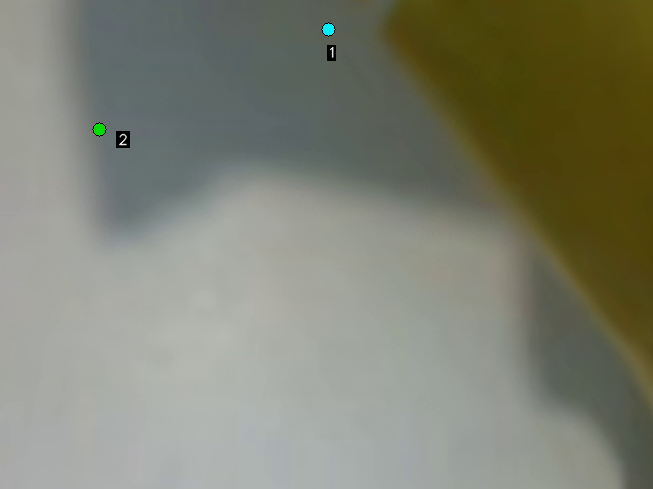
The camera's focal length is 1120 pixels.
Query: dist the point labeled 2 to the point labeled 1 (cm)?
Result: 3.0 centimetres
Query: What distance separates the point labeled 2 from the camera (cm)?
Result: 13.6 centimetres
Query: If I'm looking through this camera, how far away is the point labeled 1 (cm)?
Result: 13.2 centimetres
